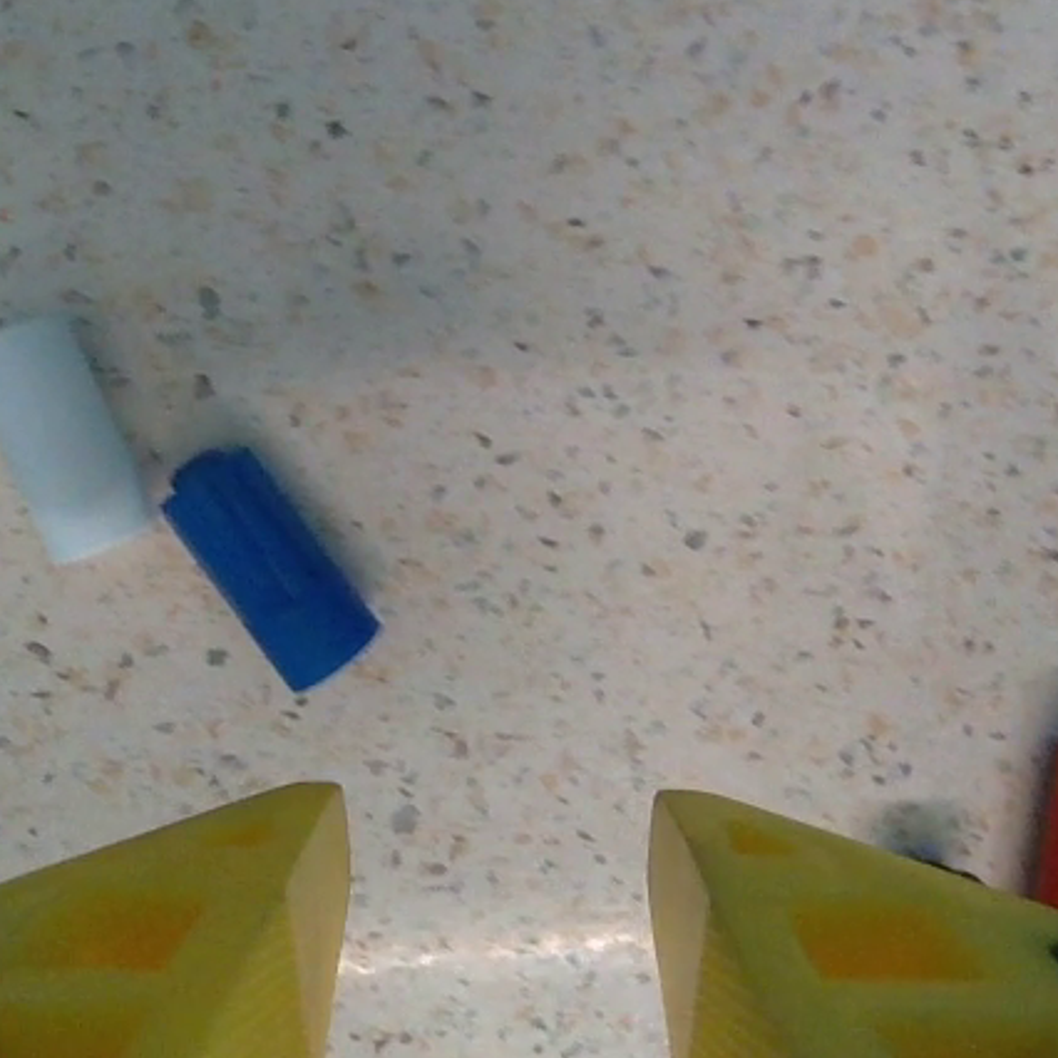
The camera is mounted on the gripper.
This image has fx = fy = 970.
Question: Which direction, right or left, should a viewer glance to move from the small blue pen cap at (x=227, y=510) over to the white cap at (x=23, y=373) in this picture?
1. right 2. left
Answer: 2

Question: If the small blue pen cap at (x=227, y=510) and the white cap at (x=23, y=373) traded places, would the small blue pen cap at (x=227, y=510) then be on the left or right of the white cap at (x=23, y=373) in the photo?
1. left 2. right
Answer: 1

